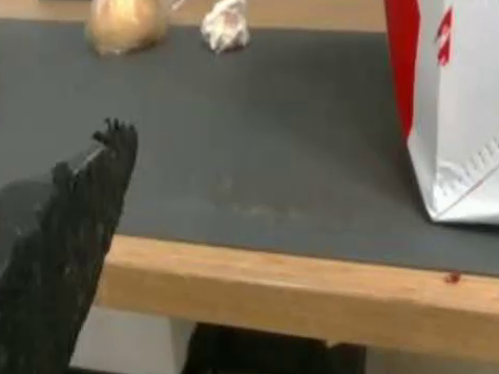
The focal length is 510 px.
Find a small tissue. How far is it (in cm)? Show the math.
Position in the image: (225, 24)
Edge pixels: (201, 26), (246, 21)
Apparent span = √((246 − 201)² + (26 − 21)²) = 45 px
Physical span ≈ 5.1 cm
Distance from the camera = focal length × physical span / apparent span = 510 × 5.1 / 45 = 57.8 cm
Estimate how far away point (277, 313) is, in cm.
26.9
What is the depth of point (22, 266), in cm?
8.0
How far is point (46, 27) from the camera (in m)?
0.68
